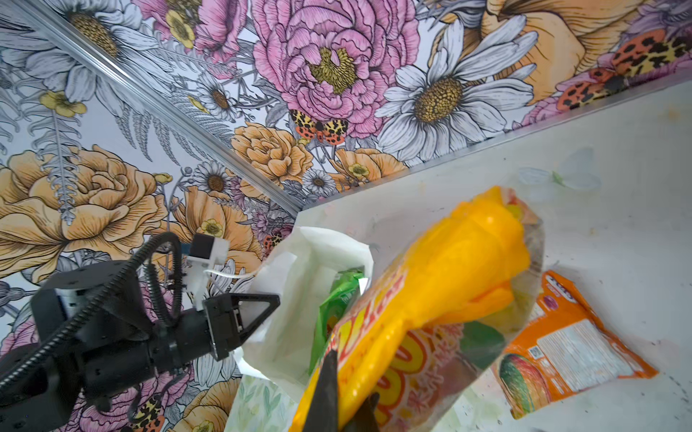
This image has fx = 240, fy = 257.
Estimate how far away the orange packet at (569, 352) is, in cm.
28.2
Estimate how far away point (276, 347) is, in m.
0.374
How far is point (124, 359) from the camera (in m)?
0.242
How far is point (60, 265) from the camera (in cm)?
52.9
